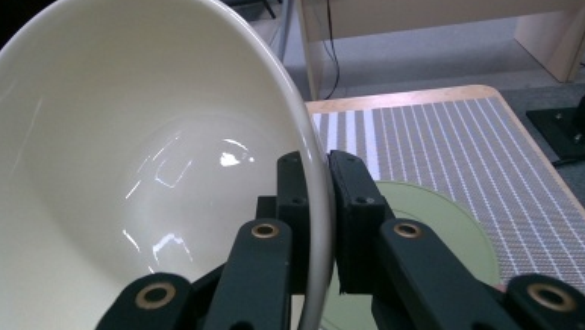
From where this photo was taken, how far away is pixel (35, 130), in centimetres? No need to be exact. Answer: ~16 centimetres
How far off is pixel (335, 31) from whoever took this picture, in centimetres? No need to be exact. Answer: ~146 centimetres
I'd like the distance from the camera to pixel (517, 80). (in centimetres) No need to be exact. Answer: ~157 centimetres
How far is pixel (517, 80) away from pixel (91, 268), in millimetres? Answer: ~1896 millimetres
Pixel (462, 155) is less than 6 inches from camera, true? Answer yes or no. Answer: no
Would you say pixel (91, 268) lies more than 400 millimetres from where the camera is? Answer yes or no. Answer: no
